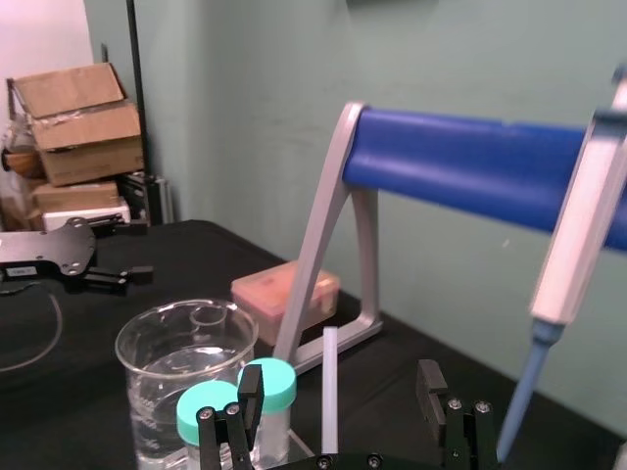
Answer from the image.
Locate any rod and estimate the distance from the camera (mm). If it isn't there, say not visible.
[329, 392], 178 mm
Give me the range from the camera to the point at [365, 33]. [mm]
793 mm
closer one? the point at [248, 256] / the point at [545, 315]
the point at [545, 315]
